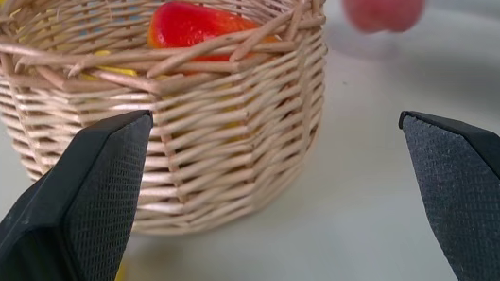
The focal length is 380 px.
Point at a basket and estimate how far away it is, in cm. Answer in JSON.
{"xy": [179, 125], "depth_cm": 15.8}
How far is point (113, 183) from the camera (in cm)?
7.6
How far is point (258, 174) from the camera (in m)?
0.198
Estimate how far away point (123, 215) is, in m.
0.081
